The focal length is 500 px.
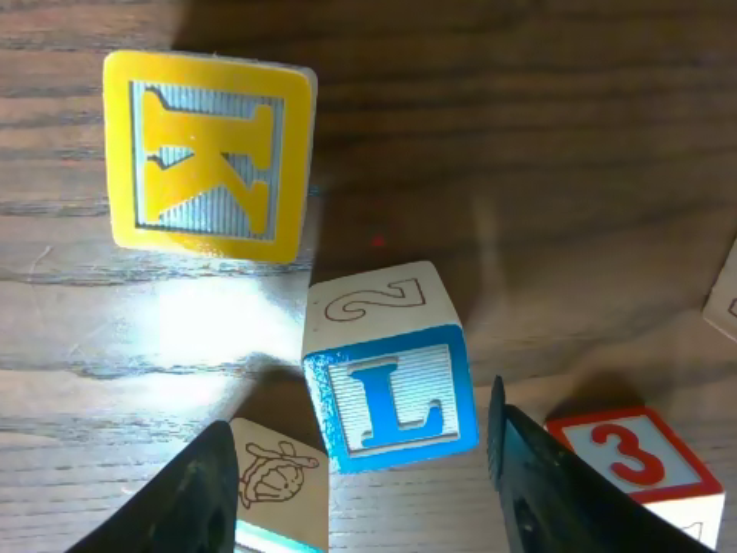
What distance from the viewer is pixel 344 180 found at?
107mm

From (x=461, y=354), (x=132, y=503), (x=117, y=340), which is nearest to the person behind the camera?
(x=132, y=503)

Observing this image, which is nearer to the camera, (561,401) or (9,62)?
(9,62)

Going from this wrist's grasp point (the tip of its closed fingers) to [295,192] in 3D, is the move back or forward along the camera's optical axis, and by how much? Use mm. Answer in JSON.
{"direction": "back", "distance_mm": 18}

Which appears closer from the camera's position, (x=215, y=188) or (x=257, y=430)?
(x=215, y=188)

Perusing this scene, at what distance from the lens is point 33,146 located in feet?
0.327

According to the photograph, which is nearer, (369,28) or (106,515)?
(369,28)

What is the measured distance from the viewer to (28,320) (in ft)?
0.378

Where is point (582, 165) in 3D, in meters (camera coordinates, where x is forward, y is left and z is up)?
(0.110, -0.047, 0.024)

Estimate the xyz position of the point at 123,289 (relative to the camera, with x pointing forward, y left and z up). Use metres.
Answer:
(0.114, 0.057, -0.003)

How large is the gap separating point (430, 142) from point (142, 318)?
7.8cm

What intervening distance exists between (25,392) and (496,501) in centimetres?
13.4

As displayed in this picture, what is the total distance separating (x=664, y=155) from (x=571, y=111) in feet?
0.079

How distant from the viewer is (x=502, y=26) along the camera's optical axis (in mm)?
98

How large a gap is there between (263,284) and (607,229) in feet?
0.265

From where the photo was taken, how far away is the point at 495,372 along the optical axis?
130 millimetres

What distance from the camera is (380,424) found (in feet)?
0.315

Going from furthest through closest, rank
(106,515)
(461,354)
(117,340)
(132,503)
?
(106,515) → (117,340) → (461,354) → (132,503)

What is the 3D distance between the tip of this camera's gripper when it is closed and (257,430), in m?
0.043

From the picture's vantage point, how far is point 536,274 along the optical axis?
4.71 inches

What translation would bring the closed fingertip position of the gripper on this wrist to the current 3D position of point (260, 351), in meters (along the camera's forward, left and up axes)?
(0.028, 0.023, 0.016)

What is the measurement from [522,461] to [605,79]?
0.254 feet

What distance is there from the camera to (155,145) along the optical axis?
0.237 ft

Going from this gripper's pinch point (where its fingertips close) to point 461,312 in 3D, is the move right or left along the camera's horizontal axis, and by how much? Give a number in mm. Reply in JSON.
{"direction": "right", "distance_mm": 26}

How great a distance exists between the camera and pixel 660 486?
11.3cm

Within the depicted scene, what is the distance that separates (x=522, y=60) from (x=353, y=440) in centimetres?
8.2

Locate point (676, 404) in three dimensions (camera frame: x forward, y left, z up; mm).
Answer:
(139, -84, -35)
